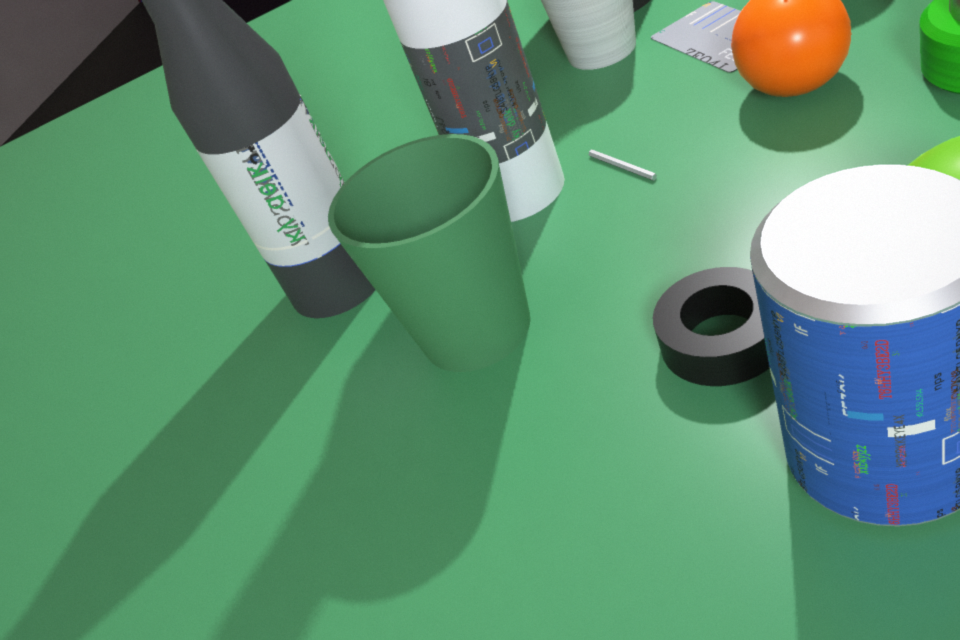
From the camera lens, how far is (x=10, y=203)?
80.3 centimetres

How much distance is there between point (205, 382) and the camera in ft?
1.75

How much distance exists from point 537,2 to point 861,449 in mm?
536

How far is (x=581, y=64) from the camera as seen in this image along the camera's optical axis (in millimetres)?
649

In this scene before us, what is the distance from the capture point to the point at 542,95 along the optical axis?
2.115ft

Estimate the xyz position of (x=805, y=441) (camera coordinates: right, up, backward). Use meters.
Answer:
(0.113, -0.042, -0.331)

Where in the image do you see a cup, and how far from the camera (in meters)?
(447, 264), 0.415 meters

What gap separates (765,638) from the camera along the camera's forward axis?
32.7 centimetres

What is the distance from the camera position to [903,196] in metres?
0.30

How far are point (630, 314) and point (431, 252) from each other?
0.11 meters

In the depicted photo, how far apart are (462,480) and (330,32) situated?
0.55 m

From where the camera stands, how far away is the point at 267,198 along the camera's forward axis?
0.49 metres

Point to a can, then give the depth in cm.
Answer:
(867, 339), 27.7 cm

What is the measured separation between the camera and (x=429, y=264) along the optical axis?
16.24 inches

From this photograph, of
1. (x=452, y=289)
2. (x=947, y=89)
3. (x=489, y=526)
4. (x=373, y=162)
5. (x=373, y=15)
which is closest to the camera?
(x=489, y=526)

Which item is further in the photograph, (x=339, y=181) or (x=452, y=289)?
(x=339, y=181)

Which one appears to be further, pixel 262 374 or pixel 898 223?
pixel 262 374

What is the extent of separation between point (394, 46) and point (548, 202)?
0.30m

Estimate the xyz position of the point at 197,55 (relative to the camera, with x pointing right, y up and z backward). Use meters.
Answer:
(-0.132, 0.123, -0.444)
